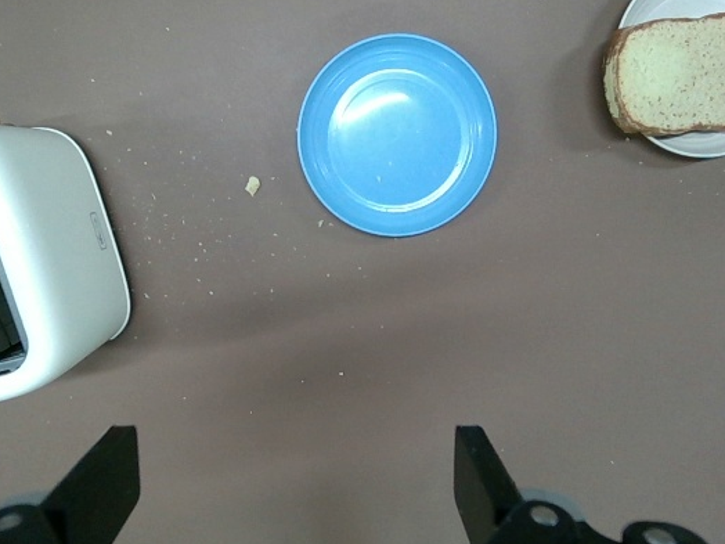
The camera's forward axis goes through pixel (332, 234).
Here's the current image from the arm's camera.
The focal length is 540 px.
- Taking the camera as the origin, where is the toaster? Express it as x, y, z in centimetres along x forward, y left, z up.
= (40.4, 25.0, 2.8)
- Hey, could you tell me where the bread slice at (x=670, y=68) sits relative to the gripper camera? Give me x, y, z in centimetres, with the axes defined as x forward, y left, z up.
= (51.2, -32.6, 16.0)
